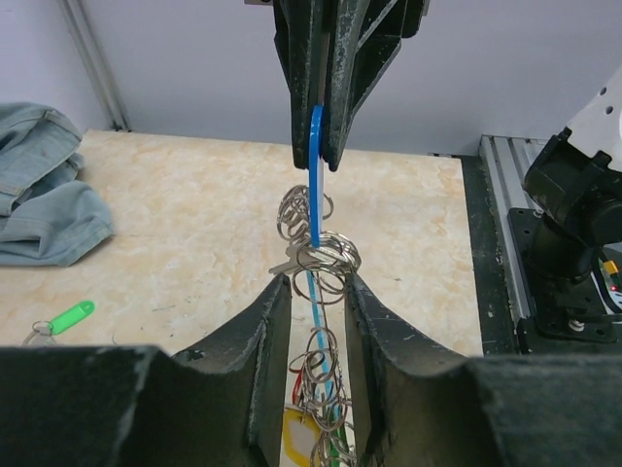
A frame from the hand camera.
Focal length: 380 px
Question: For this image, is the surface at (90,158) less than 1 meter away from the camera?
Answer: yes

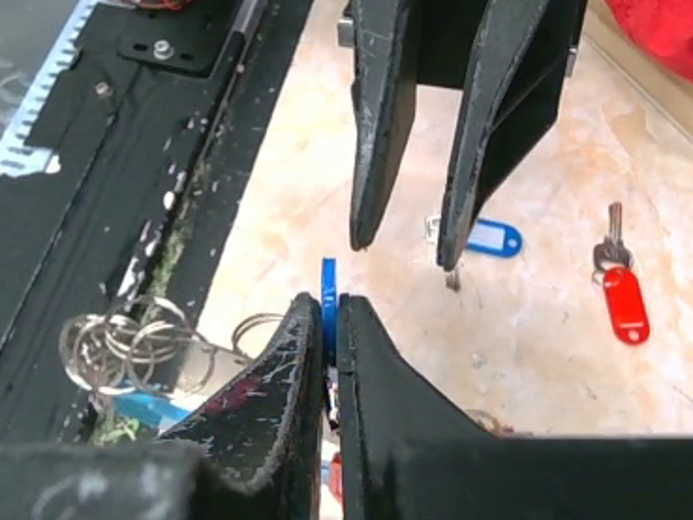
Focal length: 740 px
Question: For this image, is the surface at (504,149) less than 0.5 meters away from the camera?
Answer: yes

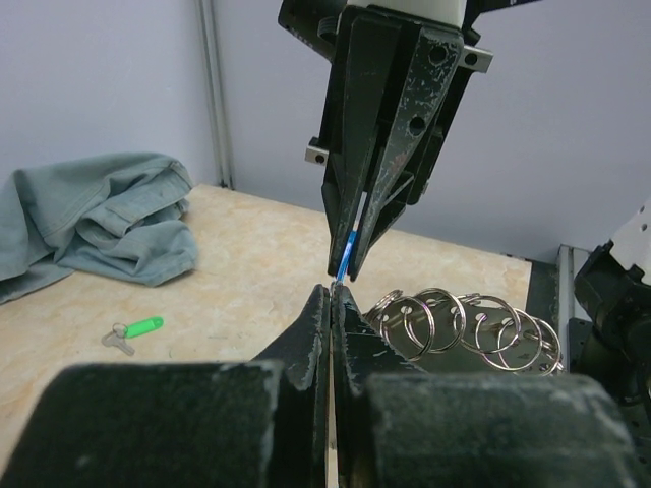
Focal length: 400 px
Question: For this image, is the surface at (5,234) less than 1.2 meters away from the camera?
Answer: yes

